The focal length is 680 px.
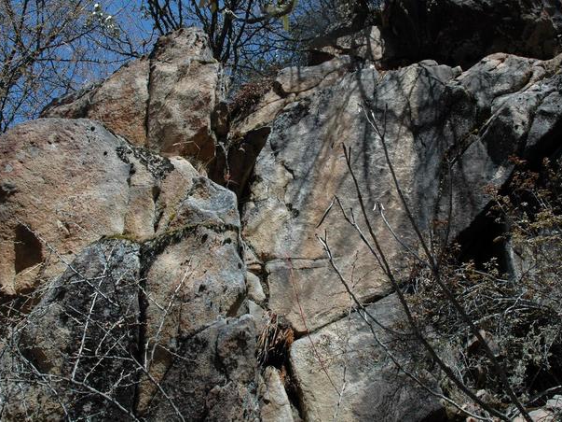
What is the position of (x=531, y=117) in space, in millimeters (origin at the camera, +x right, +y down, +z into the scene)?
(1883, -704, 5133)

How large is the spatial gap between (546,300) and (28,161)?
3.38m

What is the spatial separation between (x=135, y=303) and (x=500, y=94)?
3442mm

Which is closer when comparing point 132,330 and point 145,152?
point 132,330

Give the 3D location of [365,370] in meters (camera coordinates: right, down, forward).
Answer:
(0.53, 0.99, 4.25)

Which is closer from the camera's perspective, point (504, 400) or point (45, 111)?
point (504, 400)

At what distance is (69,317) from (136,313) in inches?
13.9

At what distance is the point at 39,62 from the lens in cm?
704

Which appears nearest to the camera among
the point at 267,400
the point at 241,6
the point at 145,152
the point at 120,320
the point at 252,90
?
the point at 120,320

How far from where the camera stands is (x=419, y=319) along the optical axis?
4433 millimetres

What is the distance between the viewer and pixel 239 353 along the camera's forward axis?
3617mm

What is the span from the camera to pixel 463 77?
572 centimetres

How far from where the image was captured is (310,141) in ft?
18.3

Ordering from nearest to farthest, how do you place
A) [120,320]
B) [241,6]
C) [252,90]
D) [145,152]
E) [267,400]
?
[120,320], [267,400], [145,152], [252,90], [241,6]

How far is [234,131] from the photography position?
234 inches

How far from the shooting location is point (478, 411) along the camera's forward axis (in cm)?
401

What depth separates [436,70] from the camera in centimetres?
578

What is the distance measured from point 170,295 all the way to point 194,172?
1.34 meters

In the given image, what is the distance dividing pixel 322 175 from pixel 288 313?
1.24m

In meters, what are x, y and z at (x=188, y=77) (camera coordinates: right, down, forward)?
(-0.75, -1.07, 5.48)

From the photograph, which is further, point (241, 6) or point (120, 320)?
point (241, 6)

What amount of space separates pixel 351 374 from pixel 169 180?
71.0 inches

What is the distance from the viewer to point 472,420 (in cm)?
408
